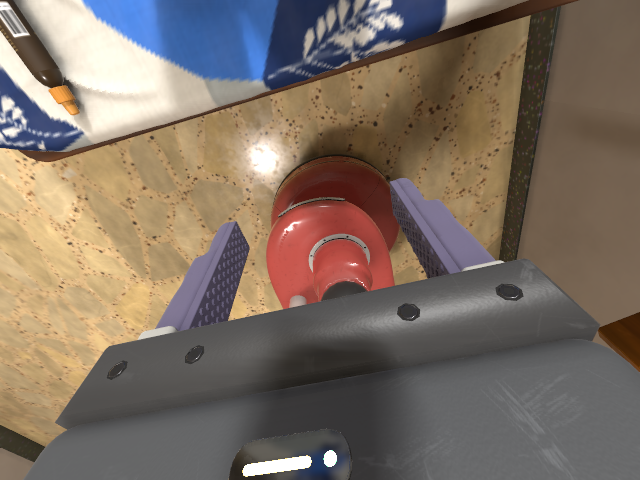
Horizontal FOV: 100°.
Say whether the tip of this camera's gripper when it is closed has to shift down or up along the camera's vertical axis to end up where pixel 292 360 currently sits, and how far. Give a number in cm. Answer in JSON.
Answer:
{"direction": "down", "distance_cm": 3.8}

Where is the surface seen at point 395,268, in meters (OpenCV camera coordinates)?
(0.356, 0.134, 1.273)

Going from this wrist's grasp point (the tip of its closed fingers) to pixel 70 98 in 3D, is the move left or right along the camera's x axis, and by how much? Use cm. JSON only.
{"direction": "left", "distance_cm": 30.5}

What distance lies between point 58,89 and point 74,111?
0.083ft

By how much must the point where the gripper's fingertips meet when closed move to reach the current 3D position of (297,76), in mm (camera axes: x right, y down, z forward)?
(-26, -197, 196)

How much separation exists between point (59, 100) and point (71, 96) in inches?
0.53

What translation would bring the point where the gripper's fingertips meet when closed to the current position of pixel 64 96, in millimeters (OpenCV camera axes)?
(-308, -161, 177)

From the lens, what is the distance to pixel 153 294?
1310 mm

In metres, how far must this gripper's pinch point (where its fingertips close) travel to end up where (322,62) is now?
0.281

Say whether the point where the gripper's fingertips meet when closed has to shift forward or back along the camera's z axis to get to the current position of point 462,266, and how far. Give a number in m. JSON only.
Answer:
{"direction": "back", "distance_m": 0.071}

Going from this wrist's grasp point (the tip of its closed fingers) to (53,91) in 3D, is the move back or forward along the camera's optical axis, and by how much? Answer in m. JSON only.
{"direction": "forward", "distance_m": 0.171}

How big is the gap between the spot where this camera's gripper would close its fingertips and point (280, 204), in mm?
769

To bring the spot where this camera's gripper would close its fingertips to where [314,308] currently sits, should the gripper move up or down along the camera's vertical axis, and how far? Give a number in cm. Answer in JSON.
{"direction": "down", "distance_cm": 3.0}

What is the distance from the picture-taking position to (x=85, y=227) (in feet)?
3.606

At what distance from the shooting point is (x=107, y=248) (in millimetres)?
1158

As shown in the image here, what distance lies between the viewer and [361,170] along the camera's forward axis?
0.863m

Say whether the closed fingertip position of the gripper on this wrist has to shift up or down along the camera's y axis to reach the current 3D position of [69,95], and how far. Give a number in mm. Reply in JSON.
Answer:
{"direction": "up", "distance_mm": 164}

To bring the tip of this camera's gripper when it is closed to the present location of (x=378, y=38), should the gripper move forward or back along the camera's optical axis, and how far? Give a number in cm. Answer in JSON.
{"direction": "forward", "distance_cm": 17.4}

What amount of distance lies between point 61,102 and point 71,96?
0.044 ft

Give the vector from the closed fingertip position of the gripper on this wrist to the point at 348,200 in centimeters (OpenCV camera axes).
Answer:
(9.6, -11.7, 73.7)
